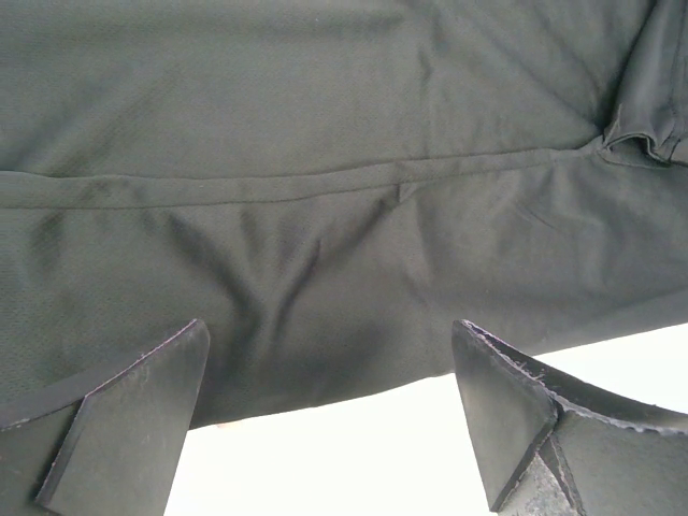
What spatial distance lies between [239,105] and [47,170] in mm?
77

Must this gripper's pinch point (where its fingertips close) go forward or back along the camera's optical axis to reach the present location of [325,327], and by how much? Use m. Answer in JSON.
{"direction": "forward", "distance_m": 0.037}

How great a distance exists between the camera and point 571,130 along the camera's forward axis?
236 millimetres

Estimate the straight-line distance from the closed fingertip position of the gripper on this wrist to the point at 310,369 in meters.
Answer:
0.042

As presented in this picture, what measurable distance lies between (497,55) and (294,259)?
155 mm

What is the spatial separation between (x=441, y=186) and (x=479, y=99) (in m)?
0.053

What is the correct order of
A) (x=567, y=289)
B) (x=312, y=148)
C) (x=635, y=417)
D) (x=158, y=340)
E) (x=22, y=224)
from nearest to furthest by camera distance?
(x=635, y=417) < (x=158, y=340) < (x=22, y=224) < (x=312, y=148) < (x=567, y=289)

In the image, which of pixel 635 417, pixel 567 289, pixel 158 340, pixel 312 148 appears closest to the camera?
pixel 635 417

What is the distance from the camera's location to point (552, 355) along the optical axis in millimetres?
224

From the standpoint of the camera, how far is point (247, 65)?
18.0 centimetres

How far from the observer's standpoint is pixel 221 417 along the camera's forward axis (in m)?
0.170

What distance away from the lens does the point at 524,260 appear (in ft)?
0.726

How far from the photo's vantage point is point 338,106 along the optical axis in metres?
0.192

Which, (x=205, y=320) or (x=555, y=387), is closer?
(x=555, y=387)

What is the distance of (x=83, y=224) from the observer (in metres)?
0.158

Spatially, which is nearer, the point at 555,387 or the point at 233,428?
the point at 555,387

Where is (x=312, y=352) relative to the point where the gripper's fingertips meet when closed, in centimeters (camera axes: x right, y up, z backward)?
(-0.9, -1.5, -3.5)

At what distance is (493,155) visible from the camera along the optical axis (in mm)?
218

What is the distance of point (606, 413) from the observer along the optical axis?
2.77 inches

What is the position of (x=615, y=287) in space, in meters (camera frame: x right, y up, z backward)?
(0.153, -0.015, -0.241)

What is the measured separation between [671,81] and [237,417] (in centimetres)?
32.1

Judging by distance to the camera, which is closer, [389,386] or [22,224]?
[22,224]

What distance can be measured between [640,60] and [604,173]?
8.0 centimetres

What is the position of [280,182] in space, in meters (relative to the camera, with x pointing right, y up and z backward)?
(-0.031, 0.034, -0.182)

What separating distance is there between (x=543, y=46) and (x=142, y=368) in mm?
253

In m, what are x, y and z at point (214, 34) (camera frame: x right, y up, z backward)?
(-0.058, 0.096, -0.176)

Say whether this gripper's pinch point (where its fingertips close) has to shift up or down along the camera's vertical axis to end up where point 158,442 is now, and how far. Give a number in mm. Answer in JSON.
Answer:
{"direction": "down", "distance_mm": 23}
